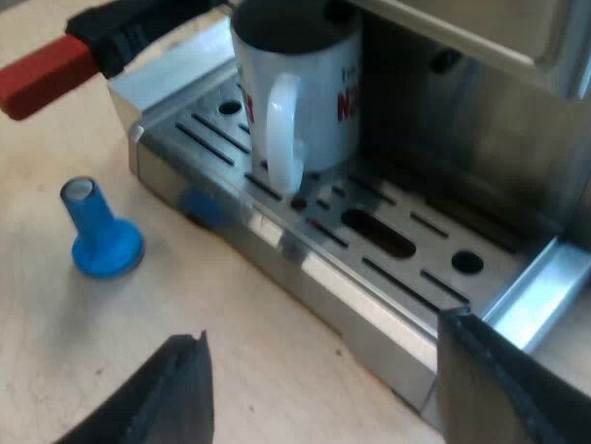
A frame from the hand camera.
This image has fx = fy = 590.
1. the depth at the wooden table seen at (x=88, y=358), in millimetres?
397 millimetres
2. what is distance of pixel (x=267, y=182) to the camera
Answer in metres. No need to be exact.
0.41 metres
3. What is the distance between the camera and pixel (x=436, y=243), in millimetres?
367 millimetres
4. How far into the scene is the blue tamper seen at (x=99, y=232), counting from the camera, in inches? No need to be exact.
16 inches
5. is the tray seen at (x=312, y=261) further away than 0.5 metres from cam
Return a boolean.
false
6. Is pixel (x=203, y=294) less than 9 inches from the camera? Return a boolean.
false
